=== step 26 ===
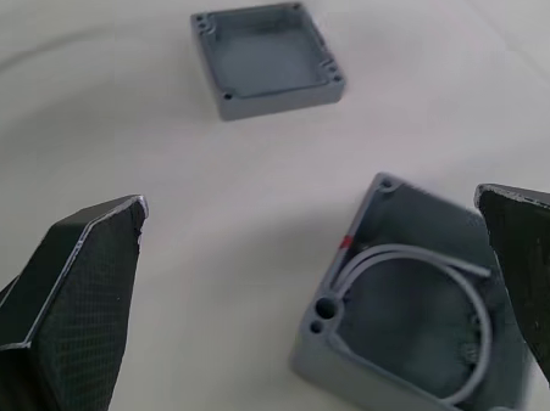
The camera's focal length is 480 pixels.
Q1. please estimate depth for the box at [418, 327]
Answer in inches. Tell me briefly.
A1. Looks like 7.5 inches.

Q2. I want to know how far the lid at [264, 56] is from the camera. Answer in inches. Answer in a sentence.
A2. It's roughly 10.7 inches from the lens.

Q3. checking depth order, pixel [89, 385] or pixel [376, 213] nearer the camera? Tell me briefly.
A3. pixel [89, 385]

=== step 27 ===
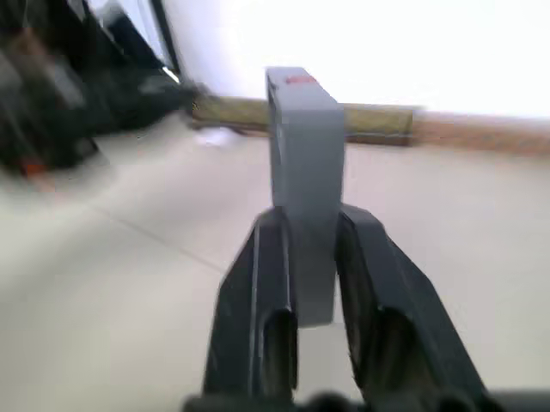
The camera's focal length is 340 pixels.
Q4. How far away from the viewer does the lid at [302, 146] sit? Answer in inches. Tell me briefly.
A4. Around 3.1 inches.

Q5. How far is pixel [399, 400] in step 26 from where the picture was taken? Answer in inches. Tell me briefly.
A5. 6.0 inches, roughly.

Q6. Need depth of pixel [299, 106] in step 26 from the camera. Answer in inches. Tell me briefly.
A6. Maybe 10.2 inches.

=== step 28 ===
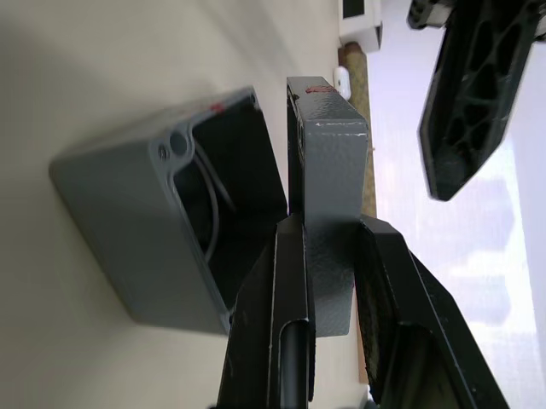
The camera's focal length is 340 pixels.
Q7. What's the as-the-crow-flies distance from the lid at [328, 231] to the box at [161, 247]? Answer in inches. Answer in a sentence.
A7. My estimate is 1.9 inches.

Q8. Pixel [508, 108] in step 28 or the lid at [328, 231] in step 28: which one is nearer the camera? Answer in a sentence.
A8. The closer one is the lid at [328, 231] in step 28.

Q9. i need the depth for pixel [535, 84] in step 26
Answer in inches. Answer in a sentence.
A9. The camera is 11.7 inches from pixel [535, 84] in step 26.

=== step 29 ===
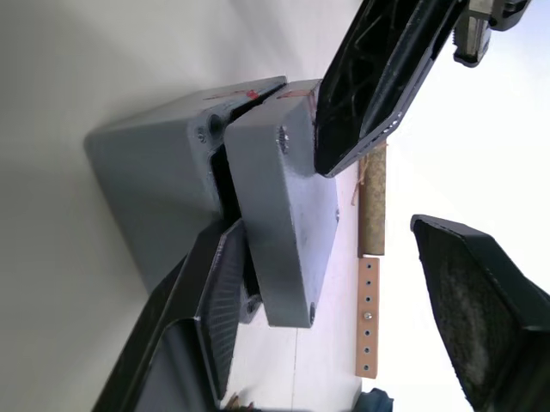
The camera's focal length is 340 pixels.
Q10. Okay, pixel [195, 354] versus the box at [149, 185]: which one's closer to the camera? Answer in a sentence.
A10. Pixel [195, 354] is nearer.

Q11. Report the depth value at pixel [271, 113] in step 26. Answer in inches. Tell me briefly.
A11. 10.1 inches, roughly.

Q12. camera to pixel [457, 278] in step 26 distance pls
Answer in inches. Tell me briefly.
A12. Somewhere near 7.6 inches.

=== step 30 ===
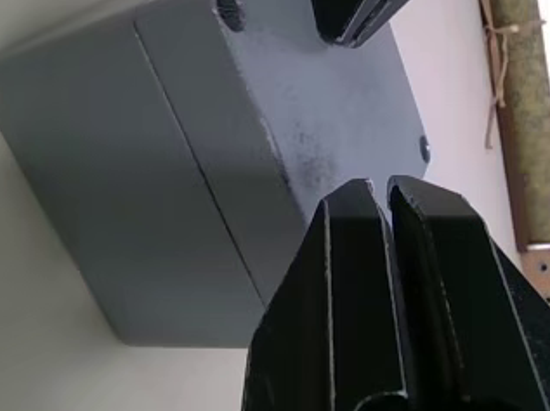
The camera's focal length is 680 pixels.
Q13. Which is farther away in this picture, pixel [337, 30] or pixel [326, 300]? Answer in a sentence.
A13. Pixel [337, 30] sits farther back.

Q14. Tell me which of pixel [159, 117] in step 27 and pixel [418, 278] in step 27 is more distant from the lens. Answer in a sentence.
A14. I think pixel [159, 117] in step 27.

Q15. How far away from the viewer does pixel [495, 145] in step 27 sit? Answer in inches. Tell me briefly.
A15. Roughly 16.4 inches.

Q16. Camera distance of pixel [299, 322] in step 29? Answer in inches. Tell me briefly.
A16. 4.2 inches, roughly.

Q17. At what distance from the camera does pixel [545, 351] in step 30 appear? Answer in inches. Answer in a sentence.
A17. I'd estimate 2.5 inches.

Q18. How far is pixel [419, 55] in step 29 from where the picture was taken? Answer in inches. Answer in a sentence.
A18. That's 4.0 inches.

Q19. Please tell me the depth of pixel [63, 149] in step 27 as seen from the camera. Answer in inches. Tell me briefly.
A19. Roughly 5.9 inches from the viewpoint.

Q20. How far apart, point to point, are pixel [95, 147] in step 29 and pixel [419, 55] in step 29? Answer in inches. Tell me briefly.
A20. 3.9 inches

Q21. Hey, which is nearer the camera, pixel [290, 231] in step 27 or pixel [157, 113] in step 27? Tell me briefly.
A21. Going with pixel [290, 231] in step 27.

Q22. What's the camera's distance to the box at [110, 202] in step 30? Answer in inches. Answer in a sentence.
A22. The depth is 5.1 inches.

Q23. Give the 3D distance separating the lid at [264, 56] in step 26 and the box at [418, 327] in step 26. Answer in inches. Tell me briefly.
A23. Best guess: 6.6 inches.

